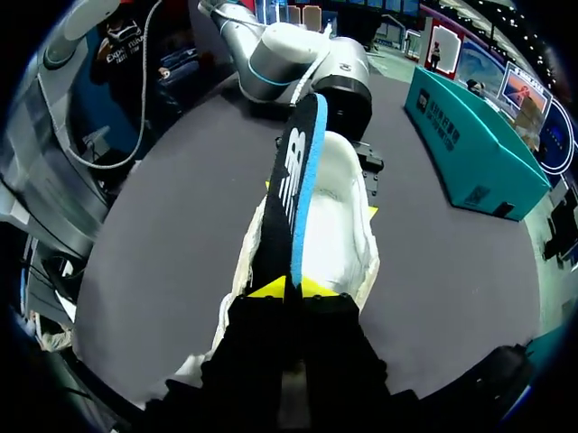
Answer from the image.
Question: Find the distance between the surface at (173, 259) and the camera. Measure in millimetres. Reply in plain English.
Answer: The surface at (173, 259) has a depth from the camera of 204 millimetres.

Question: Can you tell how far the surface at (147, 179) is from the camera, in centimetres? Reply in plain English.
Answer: Relative to the camera, the surface at (147, 179) sits at a depth of 28.8 centimetres.

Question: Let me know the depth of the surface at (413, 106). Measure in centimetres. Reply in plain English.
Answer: The surface at (413, 106) sits 38.5 centimetres from the camera.

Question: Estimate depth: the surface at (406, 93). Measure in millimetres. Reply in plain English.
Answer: The surface at (406, 93) has a depth from the camera of 533 millimetres.

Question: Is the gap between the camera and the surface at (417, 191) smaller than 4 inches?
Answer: nope

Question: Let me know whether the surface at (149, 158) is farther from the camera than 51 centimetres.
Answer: nope

